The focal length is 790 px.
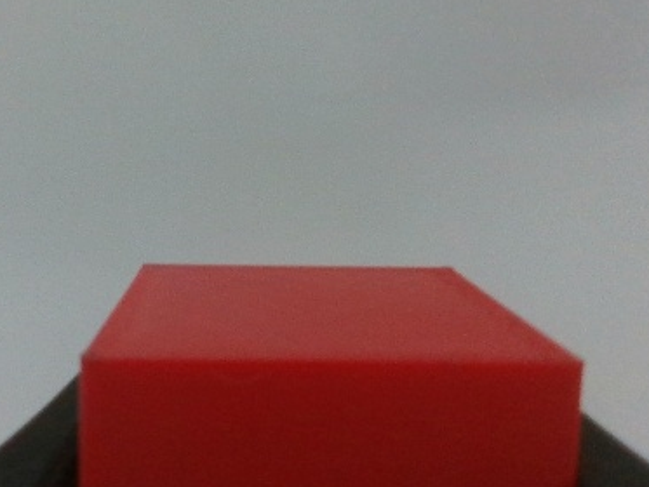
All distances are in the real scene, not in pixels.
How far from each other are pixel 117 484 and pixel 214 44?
0.502ft

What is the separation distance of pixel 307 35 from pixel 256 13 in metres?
0.015

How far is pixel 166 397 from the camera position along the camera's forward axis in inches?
2.92

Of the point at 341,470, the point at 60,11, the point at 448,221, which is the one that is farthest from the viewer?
the point at 448,221

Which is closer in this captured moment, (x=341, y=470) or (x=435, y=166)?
(x=341, y=470)

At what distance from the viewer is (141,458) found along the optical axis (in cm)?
7.5

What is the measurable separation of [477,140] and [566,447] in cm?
13.8

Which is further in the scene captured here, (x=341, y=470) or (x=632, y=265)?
(x=632, y=265)

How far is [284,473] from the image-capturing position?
0.076 meters

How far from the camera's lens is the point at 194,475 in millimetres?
76

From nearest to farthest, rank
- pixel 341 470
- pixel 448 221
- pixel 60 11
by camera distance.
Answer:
pixel 341 470 → pixel 60 11 → pixel 448 221

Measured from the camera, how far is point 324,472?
0.251ft

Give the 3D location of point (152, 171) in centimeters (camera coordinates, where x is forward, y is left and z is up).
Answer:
(20.9, 4.6, 1.9)

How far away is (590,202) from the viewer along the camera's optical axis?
227 mm

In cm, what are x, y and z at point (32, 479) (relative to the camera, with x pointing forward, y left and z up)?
(8.0, 3.0, -2.4)

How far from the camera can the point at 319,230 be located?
21.6cm

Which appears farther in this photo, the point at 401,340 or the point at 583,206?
the point at 583,206

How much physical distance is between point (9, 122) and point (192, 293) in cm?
11.4

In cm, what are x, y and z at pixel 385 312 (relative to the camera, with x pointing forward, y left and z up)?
(10.2, -0.8, -0.9)

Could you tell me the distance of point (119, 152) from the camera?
0.679 ft

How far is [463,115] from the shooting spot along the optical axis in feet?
0.717

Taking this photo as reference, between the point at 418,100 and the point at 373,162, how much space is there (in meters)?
0.021

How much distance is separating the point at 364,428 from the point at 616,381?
0.176 meters
